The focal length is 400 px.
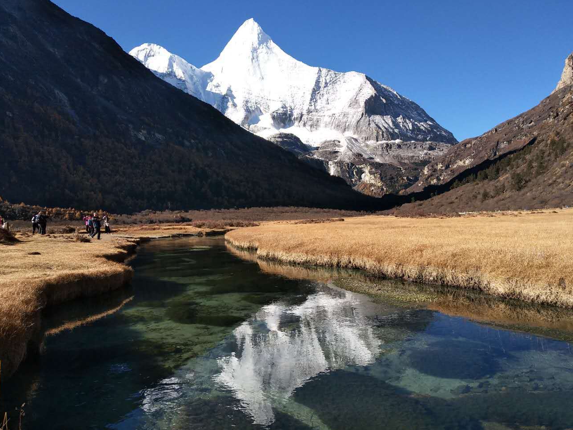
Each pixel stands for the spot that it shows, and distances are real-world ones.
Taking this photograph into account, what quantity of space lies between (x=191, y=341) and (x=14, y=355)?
658 centimetres

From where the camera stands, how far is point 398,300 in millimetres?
23314

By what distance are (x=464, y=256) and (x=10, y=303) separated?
2623 cm

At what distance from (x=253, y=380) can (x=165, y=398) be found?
290 cm

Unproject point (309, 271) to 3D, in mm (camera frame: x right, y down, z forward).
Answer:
(2065, 5089, 35521)

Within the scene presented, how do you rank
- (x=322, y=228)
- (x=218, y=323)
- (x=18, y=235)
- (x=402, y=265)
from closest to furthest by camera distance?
(x=218, y=323), (x=402, y=265), (x=18, y=235), (x=322, y=228)

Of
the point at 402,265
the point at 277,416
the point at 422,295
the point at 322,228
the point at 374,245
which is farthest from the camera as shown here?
the point at 322,228

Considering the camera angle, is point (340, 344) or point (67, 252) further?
point (67, 252)

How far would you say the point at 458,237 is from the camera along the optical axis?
38.0 metres

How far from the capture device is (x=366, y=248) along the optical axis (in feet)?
117

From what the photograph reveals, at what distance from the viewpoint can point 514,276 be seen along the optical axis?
2242cm

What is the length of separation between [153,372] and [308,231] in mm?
47750

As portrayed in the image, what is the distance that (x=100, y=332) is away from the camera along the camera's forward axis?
716 inches

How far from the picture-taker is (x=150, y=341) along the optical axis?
17239 mm

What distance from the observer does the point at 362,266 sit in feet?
110

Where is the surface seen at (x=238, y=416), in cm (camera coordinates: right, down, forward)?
(-130, 553, 1078)

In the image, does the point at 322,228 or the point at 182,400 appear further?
the point at 322,228

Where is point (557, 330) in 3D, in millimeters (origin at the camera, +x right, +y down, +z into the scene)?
(11522, 4916, 16988)

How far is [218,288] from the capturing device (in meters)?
29.3

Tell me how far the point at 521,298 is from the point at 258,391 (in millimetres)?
16361

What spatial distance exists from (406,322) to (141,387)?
12.3m

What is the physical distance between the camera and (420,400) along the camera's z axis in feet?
38.1
